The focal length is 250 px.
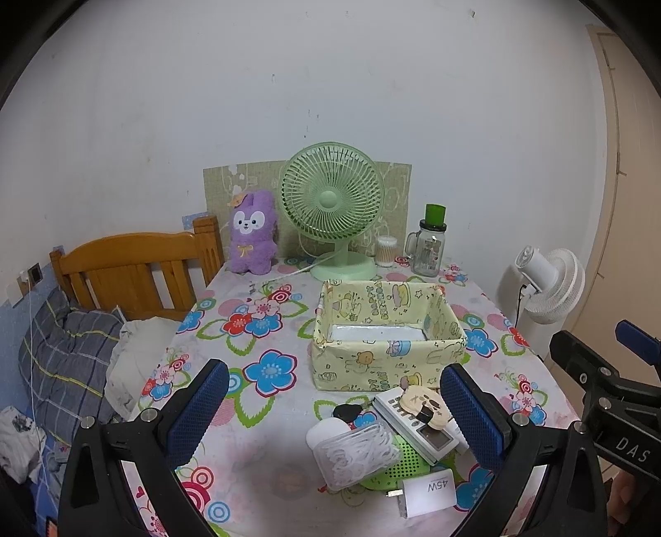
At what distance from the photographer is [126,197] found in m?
0.607

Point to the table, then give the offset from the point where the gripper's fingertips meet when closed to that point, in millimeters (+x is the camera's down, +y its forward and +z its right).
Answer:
[265,417], offset (138, 171, -91)

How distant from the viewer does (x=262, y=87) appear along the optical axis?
0.509 meters

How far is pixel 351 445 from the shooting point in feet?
0.798

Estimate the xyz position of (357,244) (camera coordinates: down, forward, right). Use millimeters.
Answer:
(-133, 761, 74)

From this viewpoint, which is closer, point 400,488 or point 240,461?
point 400,488

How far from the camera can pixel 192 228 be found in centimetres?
68.1

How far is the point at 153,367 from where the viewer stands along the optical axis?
43.1cm

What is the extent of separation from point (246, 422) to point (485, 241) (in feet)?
2.899

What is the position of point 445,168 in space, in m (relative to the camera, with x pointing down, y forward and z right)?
(-0.363, 0.652, 0.340)

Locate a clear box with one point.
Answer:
(355, 457)

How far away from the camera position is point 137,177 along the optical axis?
58.2cm

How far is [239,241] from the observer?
0.627 m

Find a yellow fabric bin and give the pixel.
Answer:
(388, 335)

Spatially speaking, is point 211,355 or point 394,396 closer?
point 394,396

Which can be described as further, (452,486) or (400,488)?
(400,488)

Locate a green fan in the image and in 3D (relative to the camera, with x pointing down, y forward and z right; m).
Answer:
[333,198], at (-0.173, 0.470, 0.000)

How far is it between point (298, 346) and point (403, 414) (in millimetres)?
217

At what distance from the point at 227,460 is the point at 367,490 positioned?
17.0cm

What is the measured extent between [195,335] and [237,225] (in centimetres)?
31.8

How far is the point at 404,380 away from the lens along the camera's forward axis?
329 millimetres
